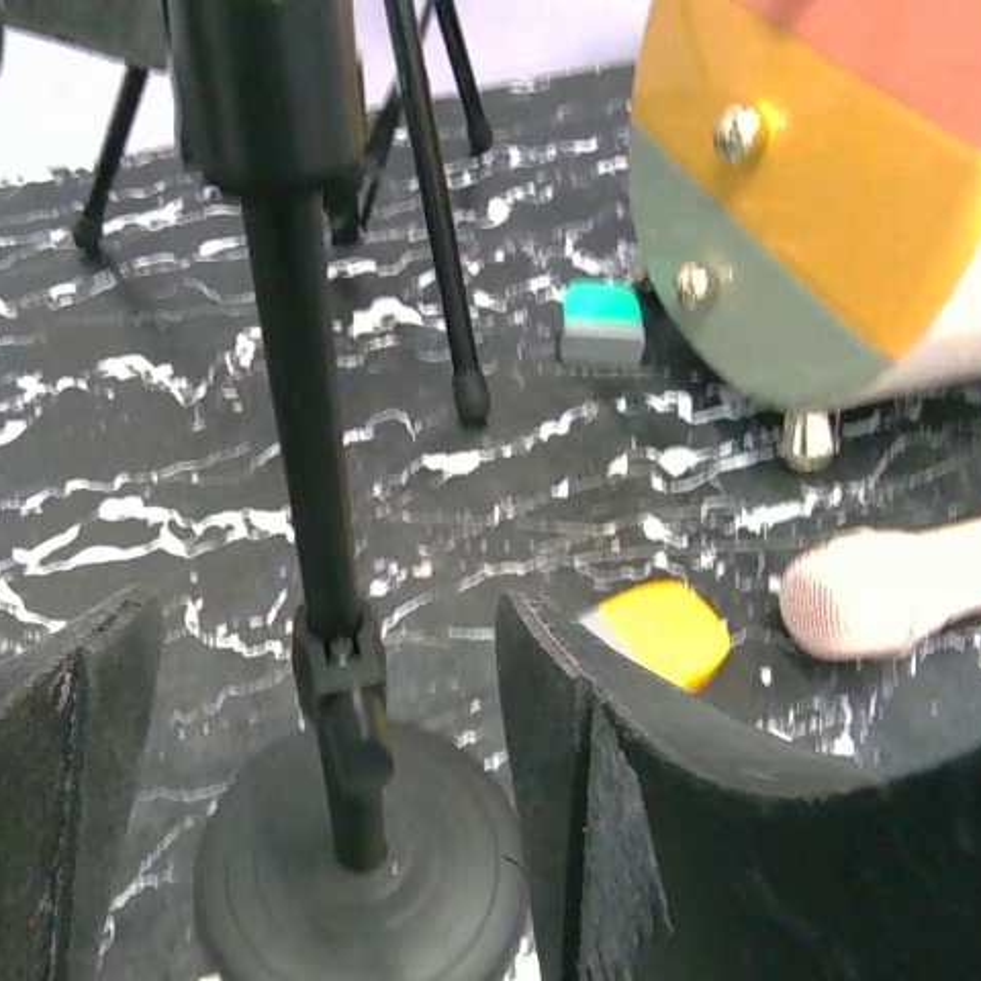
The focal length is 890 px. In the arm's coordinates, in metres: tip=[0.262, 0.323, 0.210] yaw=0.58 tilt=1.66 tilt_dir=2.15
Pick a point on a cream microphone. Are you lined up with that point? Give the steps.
Cream microphone: at (877, 587)
Spot straight below the gripper: (353, 972)
Error right in the picture ≈ 0.199 m
Error up in the picture ≈ 0.115 m
Picture right, in the arm's axes = (cos(yaw), sin(yaw)) = (cos(0.58), sin(0.58)) = (0.836, 0.548)
Picture up, in the arm's axes = (-sin(yaw), cos(yaw)) = (-0.548, 0.836)
Move = error right × picture right + error up × picture up = 0.199 × (0.836, 0.548) + 0.115 × (-0.548, 0.836) = (0.103, 0.205) m
Target = tip + move = (0.262, 0.323) + (0.103, 0.205) = (0.365, 0.528) m
Length of the move = √(0.103² + 0.205²) = 0.229 m
Lined up (within 0.02 m)? 0.229 ≥ 0.02, so no
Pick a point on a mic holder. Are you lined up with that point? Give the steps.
Mic holder: at (360, 883)
Spot straight below the gripper: (353, 972)
Error right in the picture ≈ 0.003 m
Error up in the picture ≈ 0.028 m
Picture right, in the arm's axes = (cos(yaw), sin(yaw)) = (cos(0.58), sin(0.58)) = (0.836, 0.548)
Picture up, in the arm's axes = (-sin(yaw), cos(yaw)) = (-0.548, 0.836)
Move = error right × picture right + error up × picture up = 0.003 × (0.836, 0.548) + 0.028 × (-0.548, 0.836) = (-0.013, 0.025) m
Target = tip + move = (0.262, 0.323) + (-0.013, 0.025) = (0.249, 0.348) m
Length of the move = √((-0.013)² + 0.025²) = 0.028 m
Lined up (within 0.02 m)? 0.028 ≥ 0.02, so no
